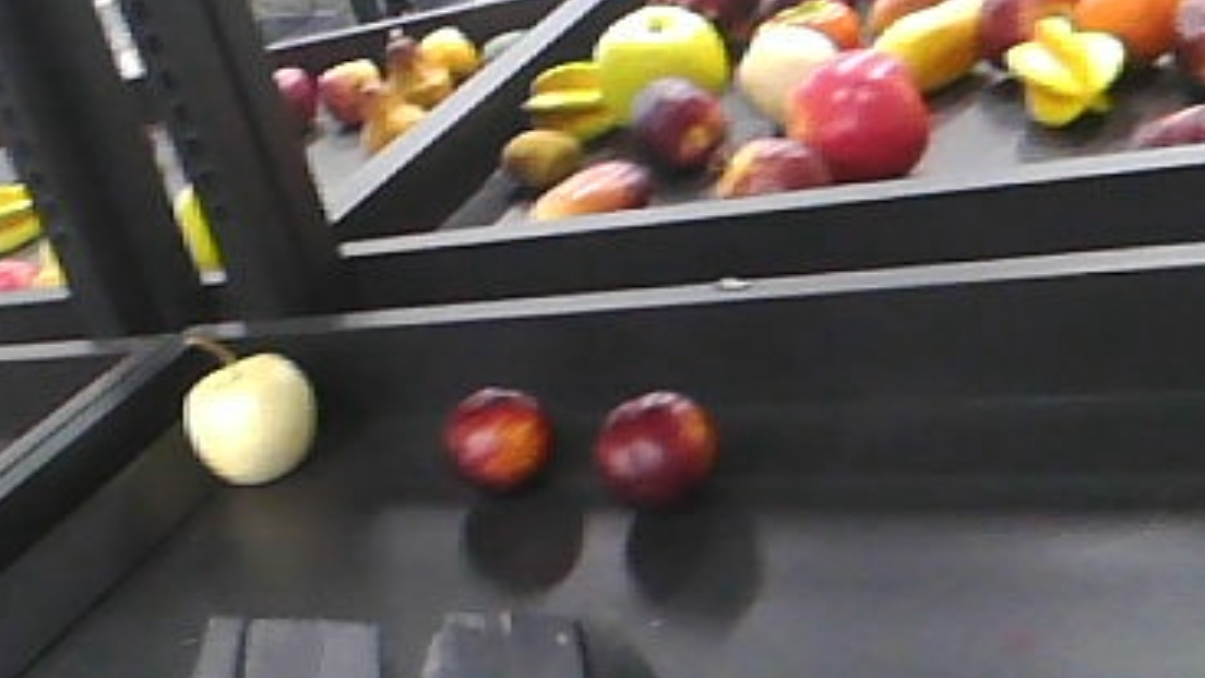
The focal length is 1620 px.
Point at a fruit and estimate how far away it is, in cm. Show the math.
Pixel: (656, 440)
Endpoints: (614, 490), (700, 404)
Size in the image = √((700 − 614)² + (490 − 404)²) = 122 px
Physical size ≈ 6.4 cm
Distance = focal length × physical size ÷ size in the image = 1620 × 6.4 ÷ 122 = 85.0 cm
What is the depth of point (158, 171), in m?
1.198
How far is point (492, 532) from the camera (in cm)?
88.8
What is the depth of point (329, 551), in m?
0.927
